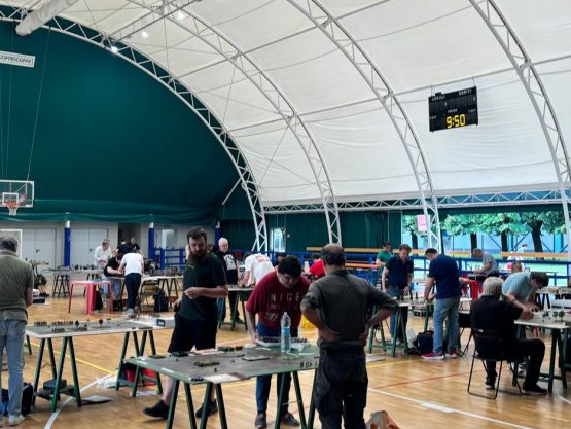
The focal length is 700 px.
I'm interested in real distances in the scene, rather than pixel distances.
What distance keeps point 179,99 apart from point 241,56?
422 cm

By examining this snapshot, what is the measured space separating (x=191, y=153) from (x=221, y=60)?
15.6 feet

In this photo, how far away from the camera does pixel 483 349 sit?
7.62 m

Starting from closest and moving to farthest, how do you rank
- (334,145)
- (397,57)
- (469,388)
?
(469,388) < (397,57) < (334,145)

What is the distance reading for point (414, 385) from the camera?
8193mm

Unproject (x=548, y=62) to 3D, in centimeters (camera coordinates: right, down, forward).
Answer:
(592, -343, 1587)

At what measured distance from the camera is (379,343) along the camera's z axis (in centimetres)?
1126

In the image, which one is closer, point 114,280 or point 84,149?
point 114,280

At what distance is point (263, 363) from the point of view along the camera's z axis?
5324 millimetres

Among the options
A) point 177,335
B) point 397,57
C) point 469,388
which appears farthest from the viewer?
point 397,57

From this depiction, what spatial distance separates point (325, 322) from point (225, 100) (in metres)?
20.0

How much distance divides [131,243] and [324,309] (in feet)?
47.6

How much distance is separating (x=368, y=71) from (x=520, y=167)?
4.69m

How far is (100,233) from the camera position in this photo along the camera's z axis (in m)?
26.1

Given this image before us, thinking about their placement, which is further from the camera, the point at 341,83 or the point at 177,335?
the point at 341,83

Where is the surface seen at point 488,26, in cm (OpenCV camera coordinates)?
(444, -413, 1543)

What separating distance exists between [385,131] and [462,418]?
14.3 metres

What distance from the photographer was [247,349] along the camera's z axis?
5.90m

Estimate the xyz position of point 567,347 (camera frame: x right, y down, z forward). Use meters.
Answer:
(3.65, 1.72, 9.26)

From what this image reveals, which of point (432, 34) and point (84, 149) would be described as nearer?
point (432, 34)

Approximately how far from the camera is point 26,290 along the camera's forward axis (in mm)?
6295

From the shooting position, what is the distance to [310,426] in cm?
558

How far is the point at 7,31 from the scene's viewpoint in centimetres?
2095
